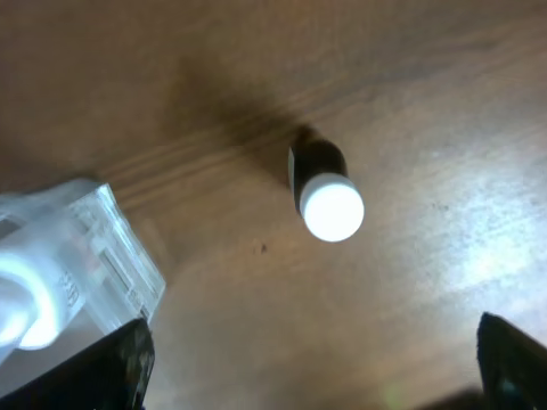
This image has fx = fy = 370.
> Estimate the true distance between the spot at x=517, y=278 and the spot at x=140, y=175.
33.3 cm
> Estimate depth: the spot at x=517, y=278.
31.7 cm
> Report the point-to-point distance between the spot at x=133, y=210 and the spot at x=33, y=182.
7.2 cm
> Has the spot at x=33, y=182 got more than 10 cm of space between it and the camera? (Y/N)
Y
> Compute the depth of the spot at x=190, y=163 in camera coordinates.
28.0 cm
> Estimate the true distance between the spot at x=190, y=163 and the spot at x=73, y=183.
8.5 cm
